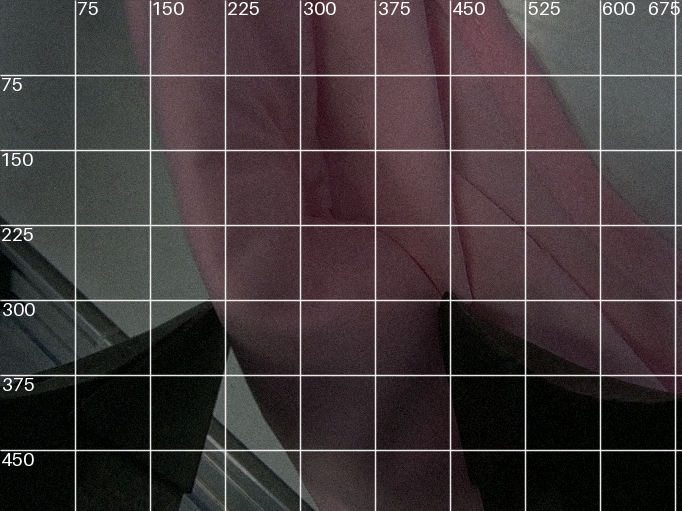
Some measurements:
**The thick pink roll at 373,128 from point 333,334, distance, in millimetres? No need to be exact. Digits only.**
67

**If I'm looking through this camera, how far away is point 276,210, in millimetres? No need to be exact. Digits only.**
114

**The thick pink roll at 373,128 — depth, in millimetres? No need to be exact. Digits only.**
136

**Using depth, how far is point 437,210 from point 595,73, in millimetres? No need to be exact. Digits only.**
57

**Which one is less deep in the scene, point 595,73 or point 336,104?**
point 595,73

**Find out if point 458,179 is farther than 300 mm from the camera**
No.

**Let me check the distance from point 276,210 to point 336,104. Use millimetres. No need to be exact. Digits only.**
49

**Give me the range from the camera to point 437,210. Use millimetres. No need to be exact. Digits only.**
134

